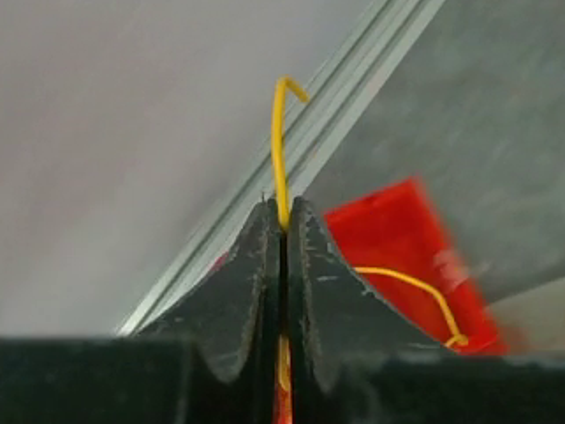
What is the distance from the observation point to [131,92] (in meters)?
0.436

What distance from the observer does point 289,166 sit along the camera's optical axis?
590 mm

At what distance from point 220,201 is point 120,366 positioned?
22.92 inches

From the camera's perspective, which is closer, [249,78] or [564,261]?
[564,261]

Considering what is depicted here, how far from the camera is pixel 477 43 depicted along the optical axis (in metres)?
0.588

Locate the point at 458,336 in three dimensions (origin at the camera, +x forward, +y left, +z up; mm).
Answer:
(455, -114, -80)

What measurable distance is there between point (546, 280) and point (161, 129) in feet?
0.978

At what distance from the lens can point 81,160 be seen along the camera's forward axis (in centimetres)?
43.4

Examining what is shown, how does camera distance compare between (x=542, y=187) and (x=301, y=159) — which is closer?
(x=542, y=187)

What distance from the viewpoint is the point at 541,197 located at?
20.82 inches

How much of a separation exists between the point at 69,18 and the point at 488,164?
34.1 cm

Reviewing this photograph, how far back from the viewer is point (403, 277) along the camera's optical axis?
1.683 ft

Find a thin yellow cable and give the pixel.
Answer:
(277, 139)

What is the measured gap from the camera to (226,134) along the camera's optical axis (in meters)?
0.569

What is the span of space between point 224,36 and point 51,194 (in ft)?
0.538

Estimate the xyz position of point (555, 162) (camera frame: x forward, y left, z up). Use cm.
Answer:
(53.7, -21.5, 3.9)

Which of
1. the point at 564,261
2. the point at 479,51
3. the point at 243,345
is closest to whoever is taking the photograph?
the point at 243,345

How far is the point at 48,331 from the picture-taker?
50.5cm
